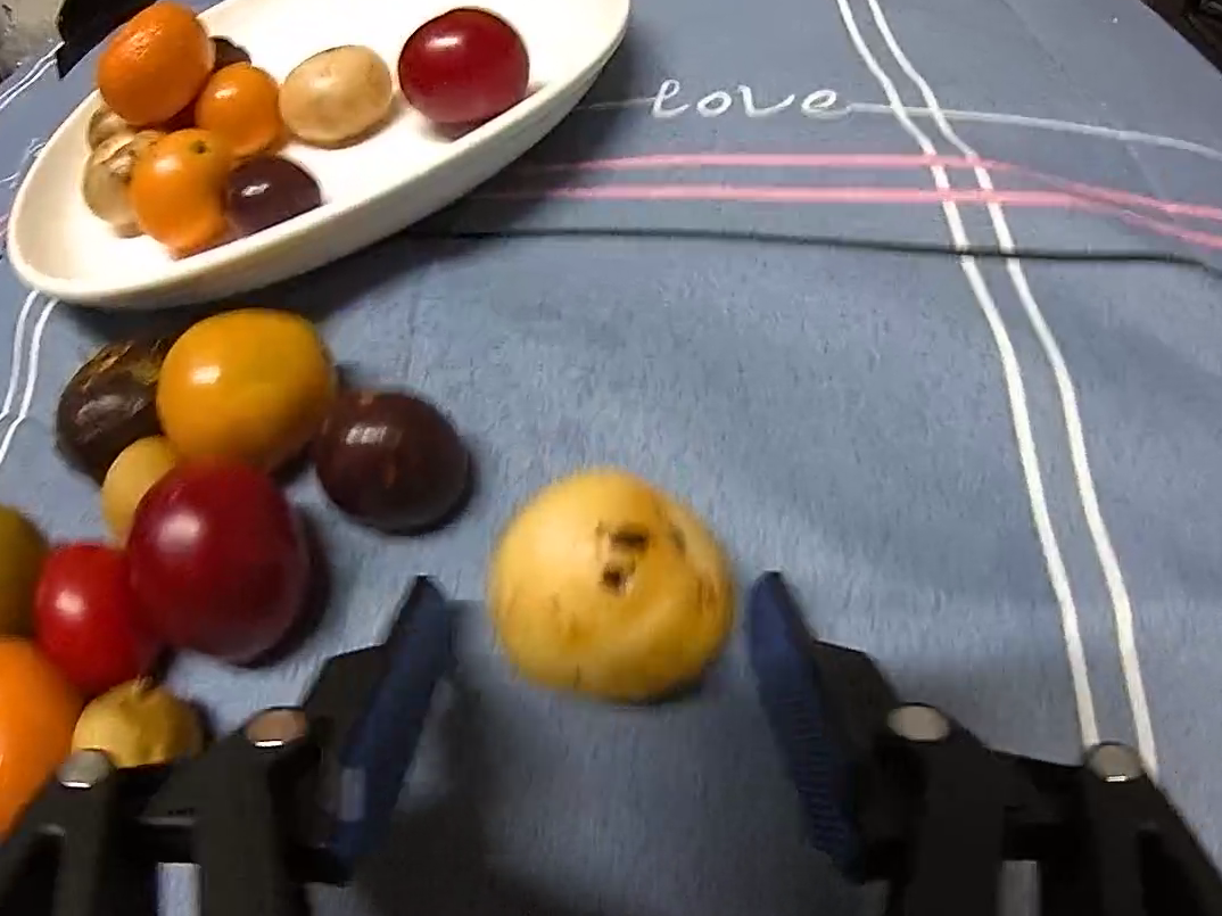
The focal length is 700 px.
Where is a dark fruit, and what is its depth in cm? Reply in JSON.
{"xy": [391, 459], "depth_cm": 12.6}
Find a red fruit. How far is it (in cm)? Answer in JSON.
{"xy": [95, 634], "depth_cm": 10.6}
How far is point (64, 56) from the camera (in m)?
0.378
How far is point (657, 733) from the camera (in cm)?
11.1
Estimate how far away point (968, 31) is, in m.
0.233
